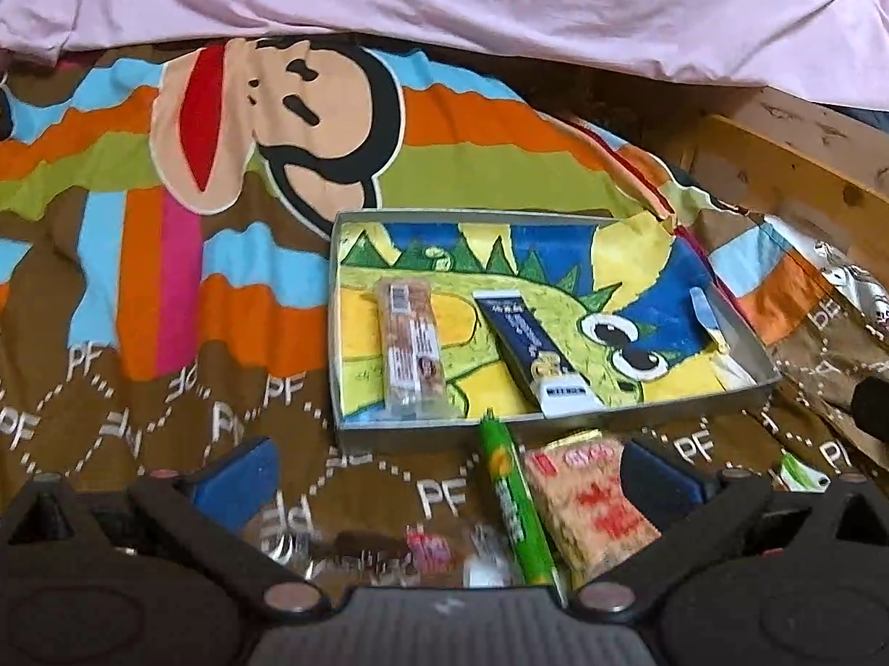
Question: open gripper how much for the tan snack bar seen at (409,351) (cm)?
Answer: Measured across, the tan snack bar seen at (409,351) comes to 3.9 cm.

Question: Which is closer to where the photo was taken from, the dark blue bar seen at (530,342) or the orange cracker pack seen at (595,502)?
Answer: The nearer to the camera, of the dark blue bar seen at (530,342) and the orange cracker pack seen at (595,502), is the orange cracker pack.

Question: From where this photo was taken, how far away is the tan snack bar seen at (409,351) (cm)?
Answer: From where the picture was taken, the tan snack bar seen at (409,351) is about 36.6 cm away.

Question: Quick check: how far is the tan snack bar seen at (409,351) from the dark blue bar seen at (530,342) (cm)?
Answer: Taking depth into account, the tan snack bar seen at (409,351) and the dark blue bar seen at (530,342) are 9.4 cm apart.

